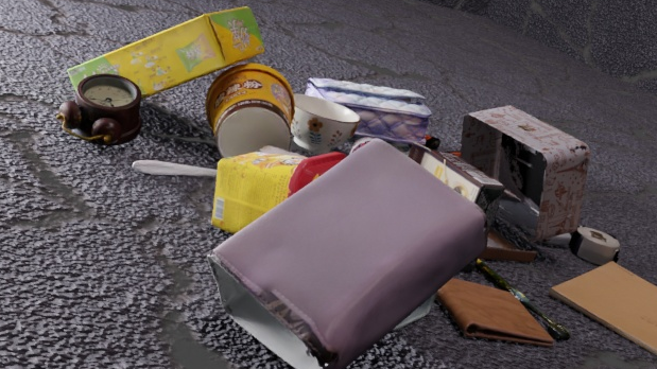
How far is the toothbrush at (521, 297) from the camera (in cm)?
110.6
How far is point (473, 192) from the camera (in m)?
1.135
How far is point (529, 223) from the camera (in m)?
1.380
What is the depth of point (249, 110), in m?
1.196
